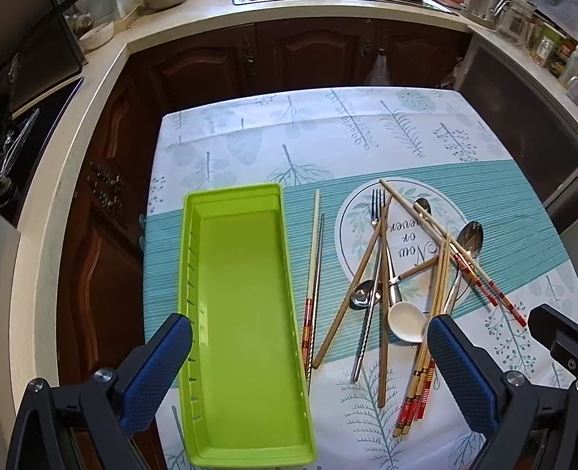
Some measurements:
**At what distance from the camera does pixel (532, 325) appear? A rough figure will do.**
approximately 9 cm

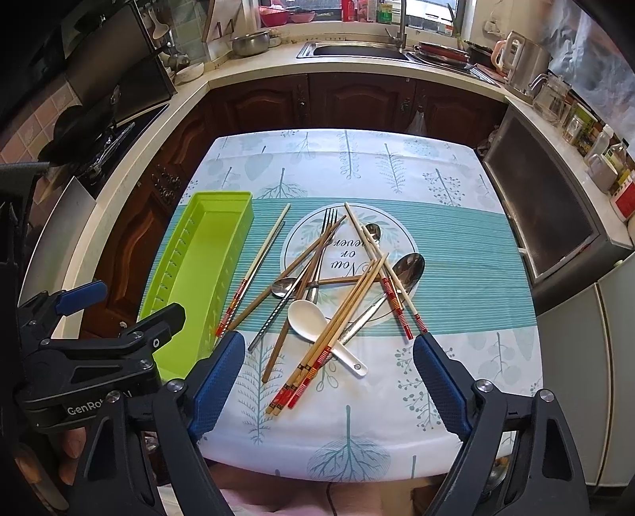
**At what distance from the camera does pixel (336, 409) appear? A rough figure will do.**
approximately 26 cm

